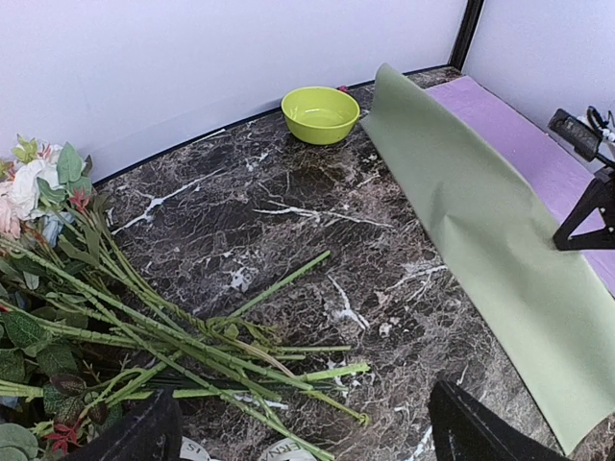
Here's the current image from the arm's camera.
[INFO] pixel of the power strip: Can't see any power strip
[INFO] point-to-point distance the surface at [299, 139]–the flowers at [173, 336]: 0.34 meters
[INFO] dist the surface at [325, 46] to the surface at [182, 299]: 0.47 meters
